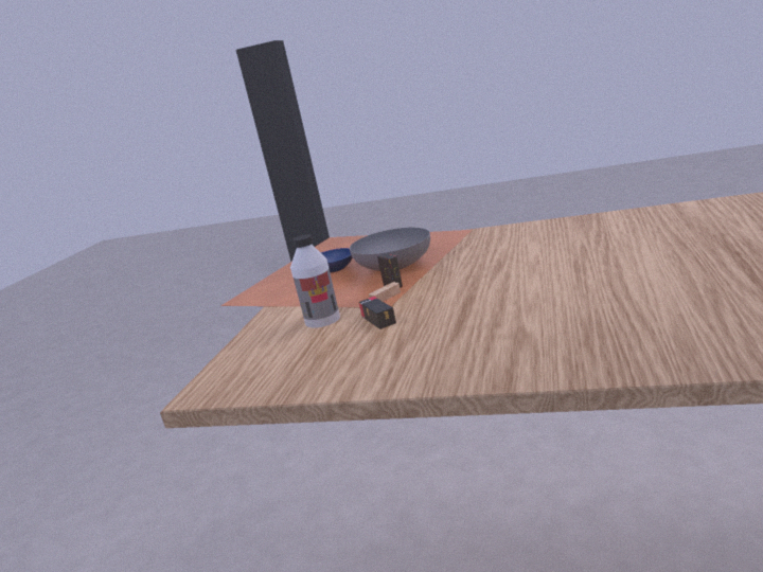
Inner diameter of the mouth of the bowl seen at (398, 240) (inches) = 6.5
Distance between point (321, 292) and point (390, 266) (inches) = 6.2
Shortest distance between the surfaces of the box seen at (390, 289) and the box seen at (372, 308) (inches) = 1.2
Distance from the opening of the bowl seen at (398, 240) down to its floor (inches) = 2.1
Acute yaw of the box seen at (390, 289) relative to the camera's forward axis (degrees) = 53
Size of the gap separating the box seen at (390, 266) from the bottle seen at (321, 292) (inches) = 4.7
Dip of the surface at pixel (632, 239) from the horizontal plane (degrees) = 0
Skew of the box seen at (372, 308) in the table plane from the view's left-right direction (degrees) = 65
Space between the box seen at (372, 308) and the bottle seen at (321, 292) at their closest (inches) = 1.7
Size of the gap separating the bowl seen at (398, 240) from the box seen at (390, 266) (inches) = 1.0
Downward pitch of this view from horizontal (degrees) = 19
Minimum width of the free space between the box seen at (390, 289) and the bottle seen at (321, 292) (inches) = 2.4
